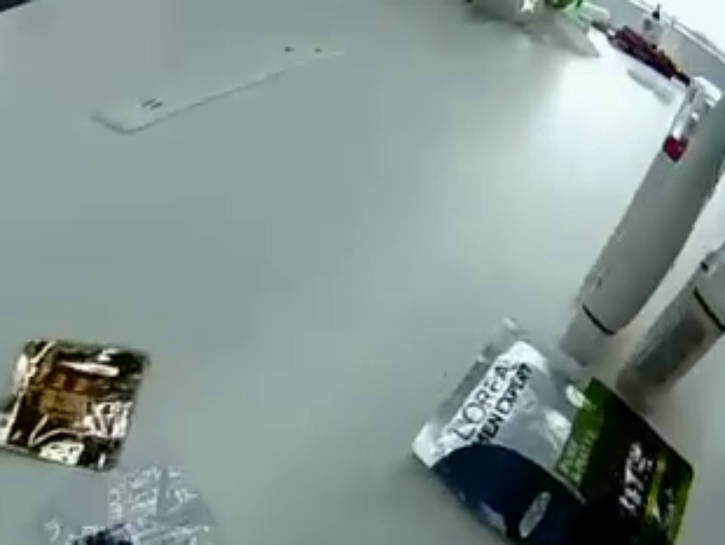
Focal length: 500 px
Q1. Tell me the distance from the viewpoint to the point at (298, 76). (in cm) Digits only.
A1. 46.4

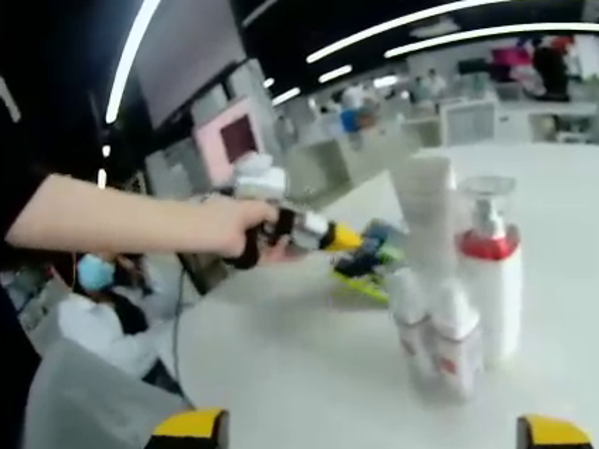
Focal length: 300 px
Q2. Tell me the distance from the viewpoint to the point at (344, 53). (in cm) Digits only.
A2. 423.5

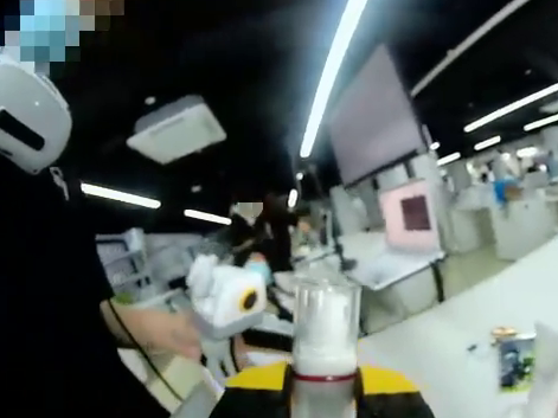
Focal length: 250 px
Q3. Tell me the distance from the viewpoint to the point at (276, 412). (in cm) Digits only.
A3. 5.9

